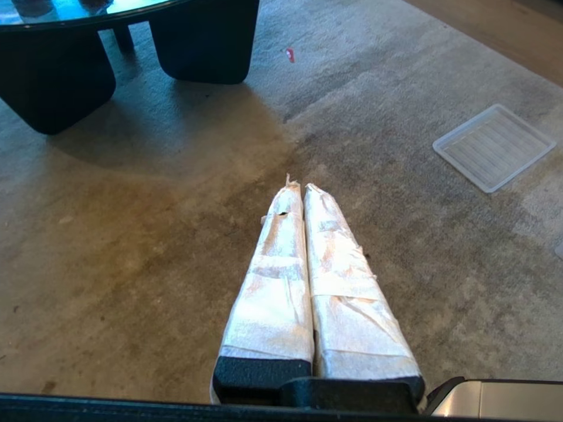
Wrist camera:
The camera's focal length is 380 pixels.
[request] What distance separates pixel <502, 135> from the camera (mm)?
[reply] Approximately 1024 millimetres.
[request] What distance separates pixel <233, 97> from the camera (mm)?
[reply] Approximately 1059 millimetres.
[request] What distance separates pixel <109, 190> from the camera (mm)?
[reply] Approximately 871 millimetres.
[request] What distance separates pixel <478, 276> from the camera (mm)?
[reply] Approximately 801 millimetres.
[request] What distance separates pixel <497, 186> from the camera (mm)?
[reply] Approximately 930 millimetres.
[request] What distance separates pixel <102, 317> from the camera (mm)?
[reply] Approximately 711 millimetres.
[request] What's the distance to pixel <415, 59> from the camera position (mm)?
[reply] Approximately 1188 millimetres.
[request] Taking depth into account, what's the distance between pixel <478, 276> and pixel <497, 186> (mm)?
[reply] Approximately 258 millimetres.
